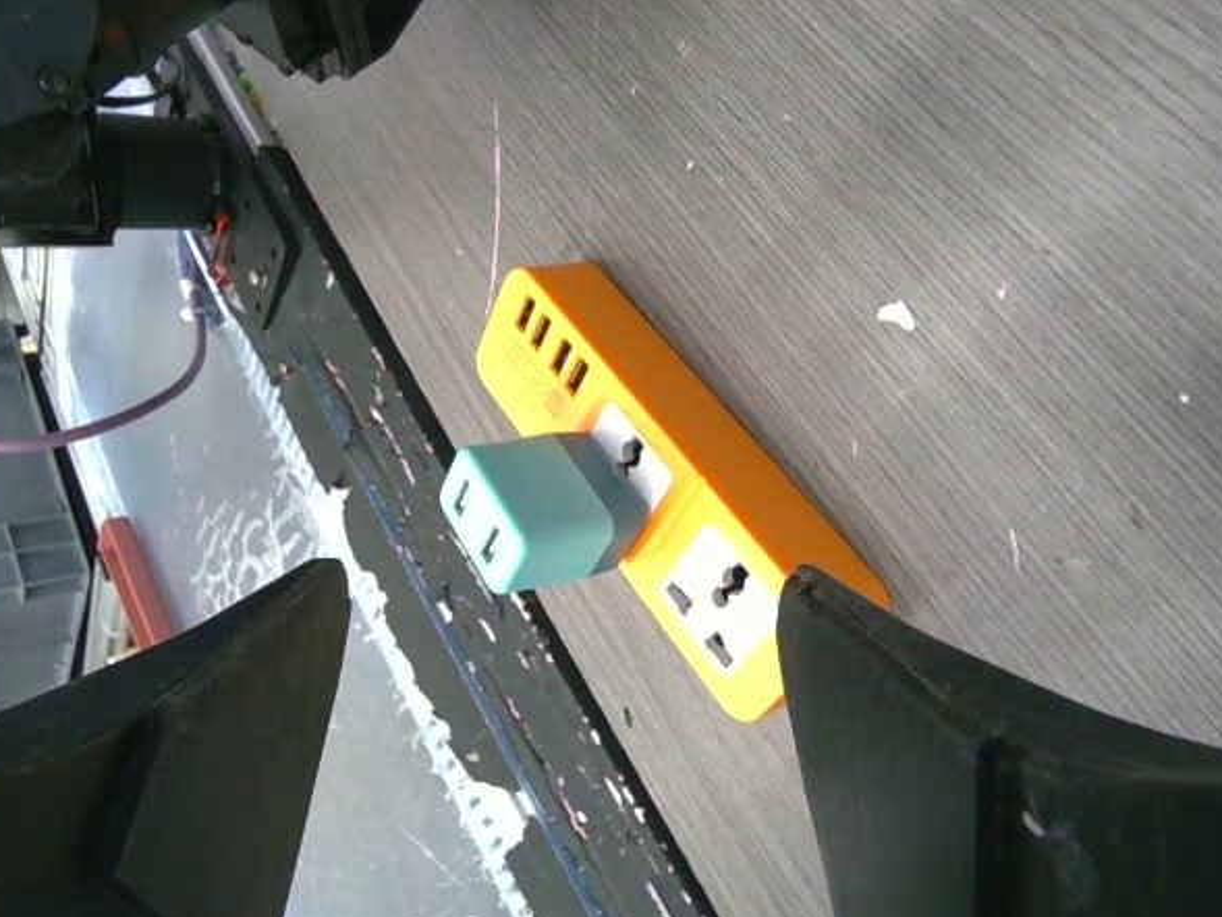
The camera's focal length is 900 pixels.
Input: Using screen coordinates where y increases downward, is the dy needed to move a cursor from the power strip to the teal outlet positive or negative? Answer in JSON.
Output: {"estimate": "positive"}
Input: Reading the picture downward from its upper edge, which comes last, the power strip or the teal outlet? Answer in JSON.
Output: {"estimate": "the teal outlet"}
